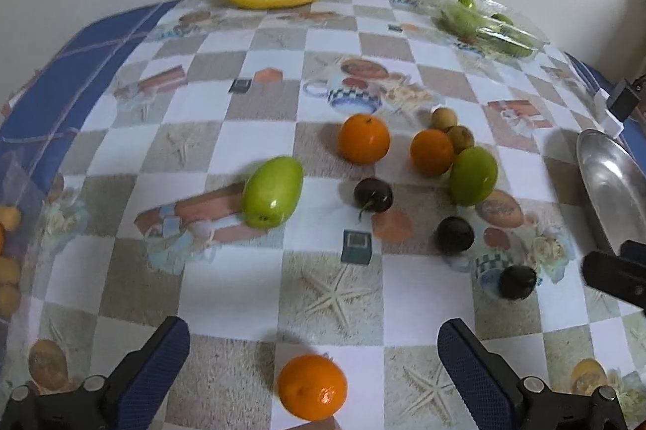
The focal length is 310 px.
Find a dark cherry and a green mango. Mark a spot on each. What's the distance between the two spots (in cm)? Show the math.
Dark cherry: pixel (454, 235), depth ≈ 19.3 cm
Green mango: pixel (271, 193), depth ≈ 18.8 cm
Gap in the image plane ≈ 12.5 cm
Depth gap = 19.3 - 18.8 = 0.5 cm
Straight-line distance = √(gap in the image plane² + depth gap²) = √(12.5² + 0.5²) = 12.5 cm
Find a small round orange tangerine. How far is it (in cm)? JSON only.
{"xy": [431, 150], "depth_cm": 21.6}
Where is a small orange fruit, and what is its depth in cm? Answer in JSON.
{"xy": [313, 388], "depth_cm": 13.8}
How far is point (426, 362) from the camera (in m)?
0.172
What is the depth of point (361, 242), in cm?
20.9
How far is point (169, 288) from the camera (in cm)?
19.0
